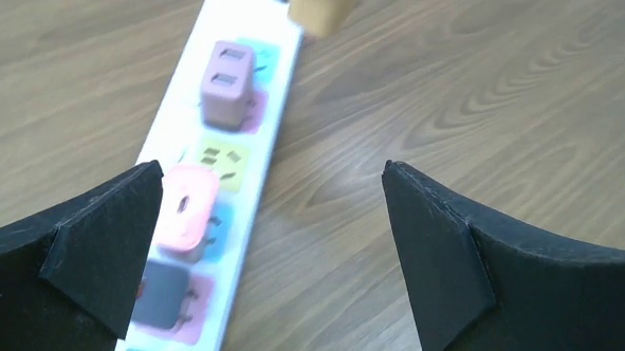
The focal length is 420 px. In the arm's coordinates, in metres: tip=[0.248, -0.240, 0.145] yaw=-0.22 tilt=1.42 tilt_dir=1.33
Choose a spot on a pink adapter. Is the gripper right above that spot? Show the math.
Pink adapter: pixel (226, 89)
Spot straight below the gripper: (248, 255)
Offset right in the image ≈ -0.020 m
Offset up in the image ≈ 0.073 m
Image right, in the arm's axes = (cos(yaw), sin(yaw)) = (cos(-0.22), sin(-0.22)) = (0.976, -0.218)
Image up, in the arm's axes = (-sin(yaw), cos(yaw)) = (0.218, 0.976)
Move = offset right × image right + offset up × image up = -0.020 × (0.976, -0.218) + 0.073 × (0.218, 0.976) = (-0.004, 0.076) m
New position = tip + move = (0.248, -0.240) + (-0.004, 0.076) = (0.244, -0.164) m
Distance to move = √((-0.004)² + 0.076²) = 0.076 m
Lined up (within 0.02 m)? 0.076 ≥ 0.02, so no
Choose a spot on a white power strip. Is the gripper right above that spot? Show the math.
White power strip: pixel (250, 18)
Spot straight below the gripper: (248, 255)
Offset right in the image ≈ -0.010 m
Offset up in the image ≈ 0.168 m
Image right, in the arm's axes = (cos(yaw), sin(yaw)) = (cos(-0.22), sin(-0.22)) = (0.976, -0.218)
Image up, in the arm's axes = (-sin(yaw), cos(yaw)) = (0.218, 0.976)
Move = offset right × image right + offset up × image up = -0.010 × (0.976, -0.218) + 0.168 × (0.218, 0.976) = (0.027, 0.166) m
New position = tip + move = (0.248, -0.240) + (0.027, 0.166) = (0.275, -0.074) m
Distance to move = √(0.027² + 0.166²) = 0.168 m
Lined up (within 0.02 m)? 0.168 ≥ 0.02, so no
